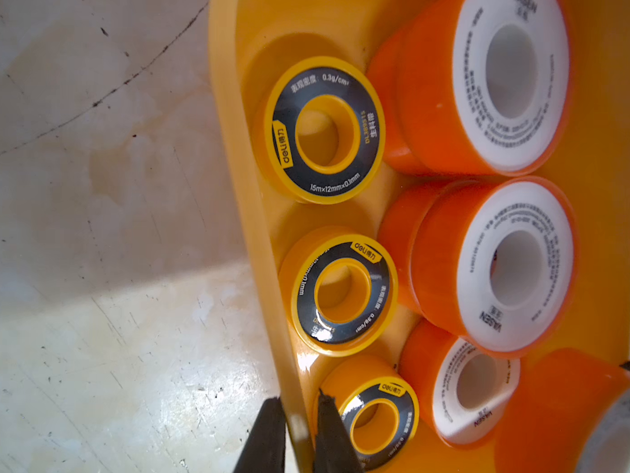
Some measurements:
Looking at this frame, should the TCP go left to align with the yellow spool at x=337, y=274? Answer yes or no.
No.
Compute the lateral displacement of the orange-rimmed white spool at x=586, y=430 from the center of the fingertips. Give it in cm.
Right: 11.1 centimeters.
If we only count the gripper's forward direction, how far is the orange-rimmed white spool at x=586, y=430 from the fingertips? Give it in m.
0.010 meters.
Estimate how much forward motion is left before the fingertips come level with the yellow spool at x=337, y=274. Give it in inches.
2.5 inches.
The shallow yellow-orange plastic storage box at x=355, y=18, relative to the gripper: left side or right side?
Right.
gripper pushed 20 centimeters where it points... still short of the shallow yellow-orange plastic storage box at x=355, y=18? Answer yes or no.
No.
